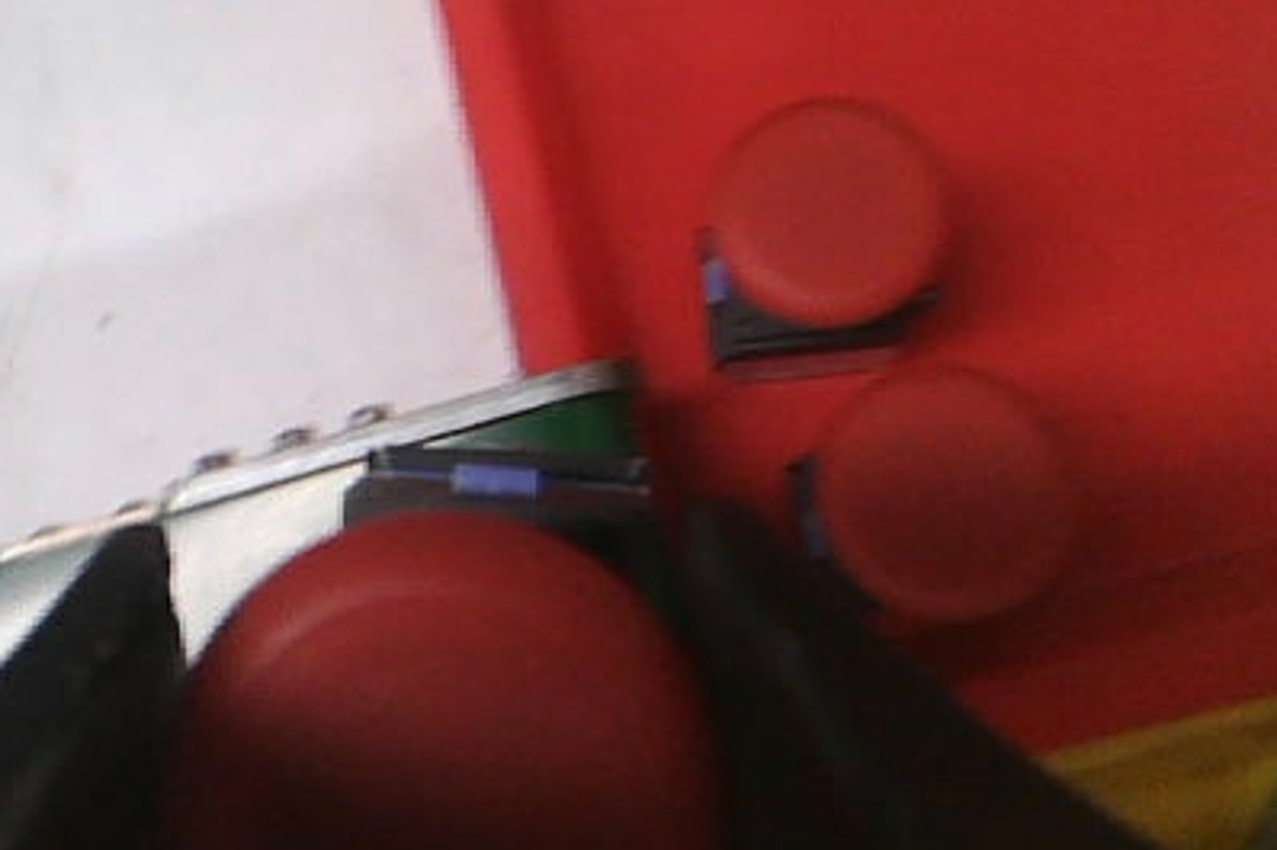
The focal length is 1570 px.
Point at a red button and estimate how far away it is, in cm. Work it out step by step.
Position in the image: (832, 219)
Opposite edges: (713, 213), (944, 213)
Size in pixels = 944 - 713 = 231 px
Physical size ≈ 3.5 cm
Depth = focal length × physical size / size in pixels = 1570 × 3.5 / 231 = 23.8 cm
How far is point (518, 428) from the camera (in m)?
0.245
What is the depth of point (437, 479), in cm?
13.9
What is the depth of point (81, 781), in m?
0.084
